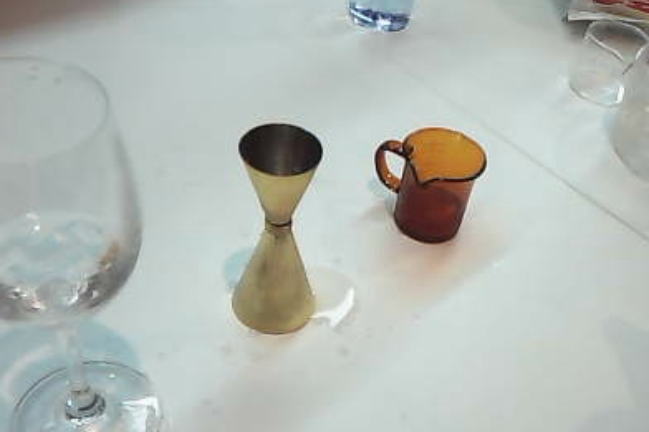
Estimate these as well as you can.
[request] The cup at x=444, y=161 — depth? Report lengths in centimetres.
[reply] 51.6
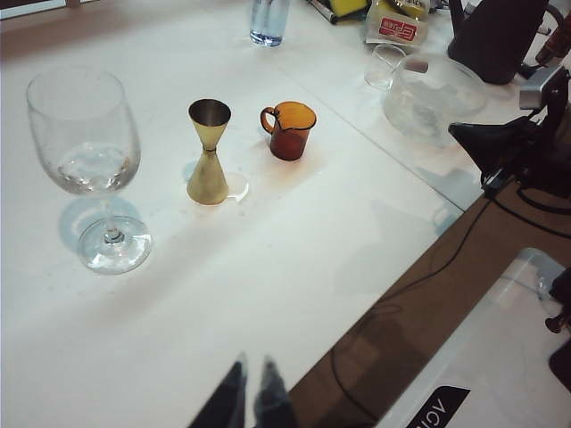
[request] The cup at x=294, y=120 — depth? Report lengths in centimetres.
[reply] 54.7
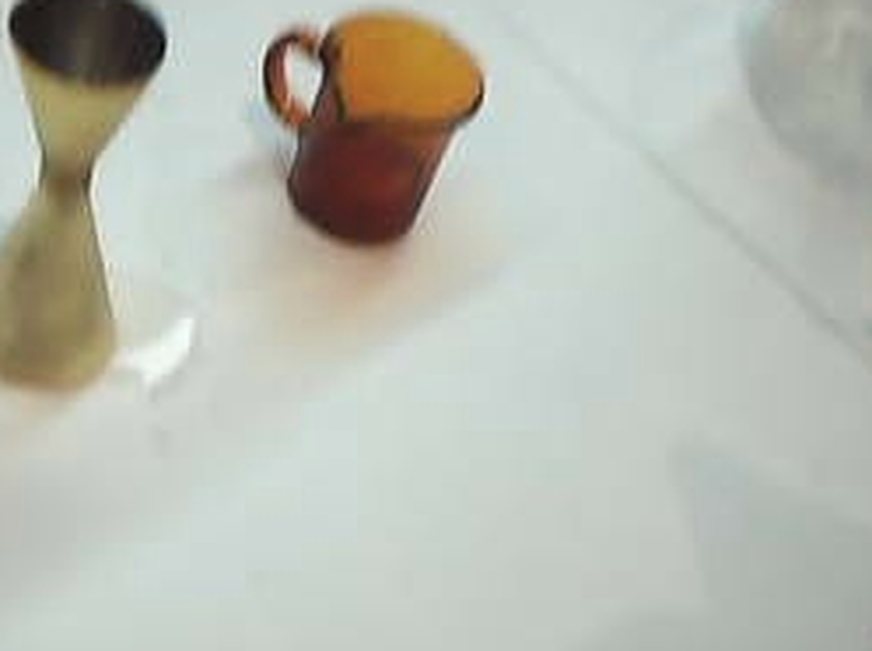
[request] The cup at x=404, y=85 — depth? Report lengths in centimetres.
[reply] 54.8
